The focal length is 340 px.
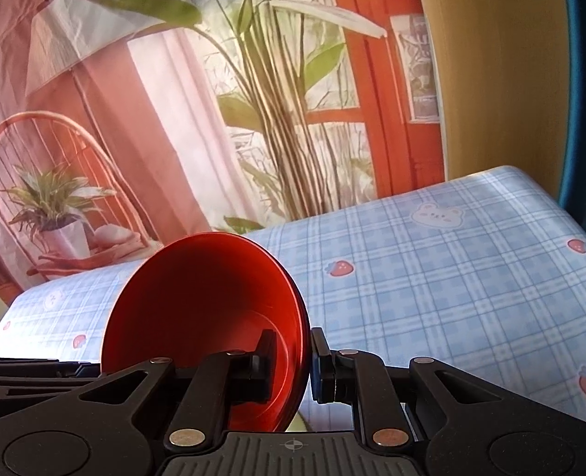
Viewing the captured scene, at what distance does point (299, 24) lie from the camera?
0.371 metres

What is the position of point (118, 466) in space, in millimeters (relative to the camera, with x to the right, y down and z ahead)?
(-29, 37, 43)

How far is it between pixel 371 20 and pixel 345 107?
0.125m

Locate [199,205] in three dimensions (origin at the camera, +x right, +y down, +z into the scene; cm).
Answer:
(-15.6, -5.4, 56.2)

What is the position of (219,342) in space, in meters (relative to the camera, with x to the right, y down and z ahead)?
(-0.040, 0.056, 0.177)

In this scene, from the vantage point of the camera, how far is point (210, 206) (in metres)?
0.562

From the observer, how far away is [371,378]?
78mm

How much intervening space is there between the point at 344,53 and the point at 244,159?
0.210 m

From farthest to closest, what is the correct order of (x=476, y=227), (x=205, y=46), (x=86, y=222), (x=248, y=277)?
(x=86, y=222) → (x=205, y=46) → (x=476, y=227) → (x=248, y=277)

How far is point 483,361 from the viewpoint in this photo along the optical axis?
0.232 metres

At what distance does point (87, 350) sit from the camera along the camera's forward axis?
1.224 feet

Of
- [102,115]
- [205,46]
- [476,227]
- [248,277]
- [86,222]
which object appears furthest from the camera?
[86,222]

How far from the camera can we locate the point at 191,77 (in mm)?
427

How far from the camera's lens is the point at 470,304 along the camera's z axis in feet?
0.912

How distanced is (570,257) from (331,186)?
1.134ft

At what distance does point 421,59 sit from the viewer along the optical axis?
377 mm

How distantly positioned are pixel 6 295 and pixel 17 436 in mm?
1126

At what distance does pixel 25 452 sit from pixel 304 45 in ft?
1.482

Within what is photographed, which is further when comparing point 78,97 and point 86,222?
point 86,222

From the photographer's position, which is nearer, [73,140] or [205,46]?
[205,46]

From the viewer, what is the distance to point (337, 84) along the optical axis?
1.364 feet

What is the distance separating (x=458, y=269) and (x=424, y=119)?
0.222 m
